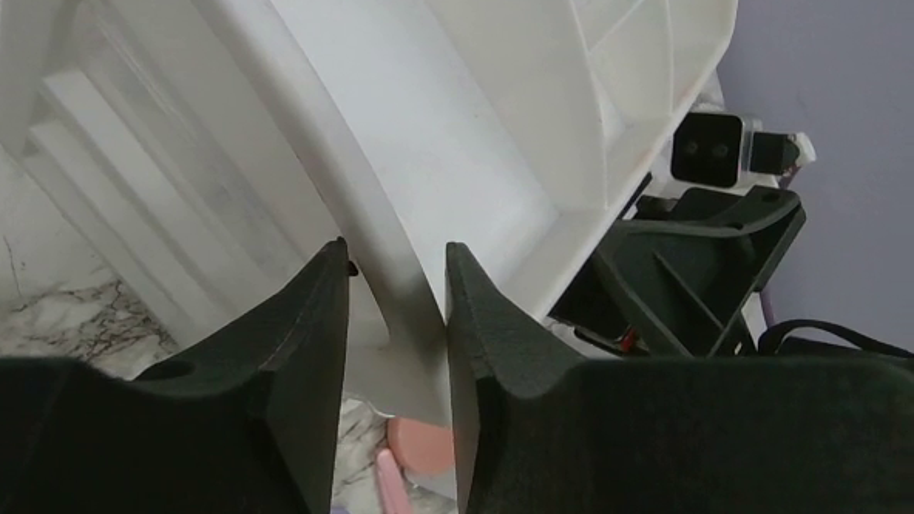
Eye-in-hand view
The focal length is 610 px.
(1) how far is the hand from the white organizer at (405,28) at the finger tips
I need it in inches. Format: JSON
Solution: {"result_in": 3.7}
